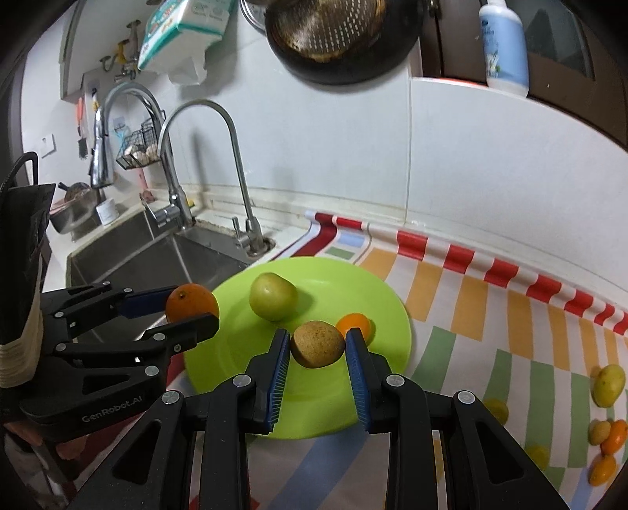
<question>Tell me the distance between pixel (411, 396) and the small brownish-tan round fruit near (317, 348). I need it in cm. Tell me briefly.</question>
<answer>Close to 5.6 cm.</answer>
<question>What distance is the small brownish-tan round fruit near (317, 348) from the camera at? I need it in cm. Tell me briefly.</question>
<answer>The small brownish-tan round fruit near (317, 348) sits about 11.2 cm away.</answer>
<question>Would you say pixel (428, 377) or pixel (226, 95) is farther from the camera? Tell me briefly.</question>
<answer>Pixel (226, 95), by depth.</answer>
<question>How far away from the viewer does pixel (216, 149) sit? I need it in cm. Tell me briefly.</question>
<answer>Depth: 46.4 cm.</answer>
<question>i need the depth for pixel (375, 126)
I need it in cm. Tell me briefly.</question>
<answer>Somewhere near 27.3 cm.</answer>
